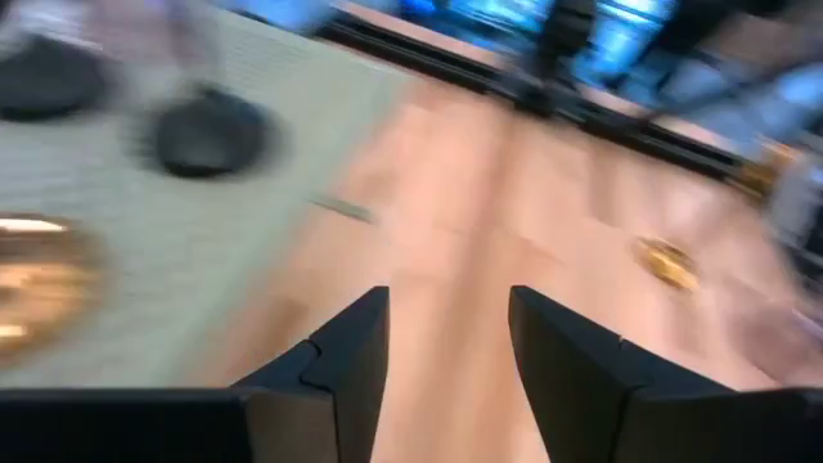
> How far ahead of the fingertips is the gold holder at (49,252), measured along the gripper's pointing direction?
Approx. 5.4 cm
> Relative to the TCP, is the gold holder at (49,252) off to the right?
No
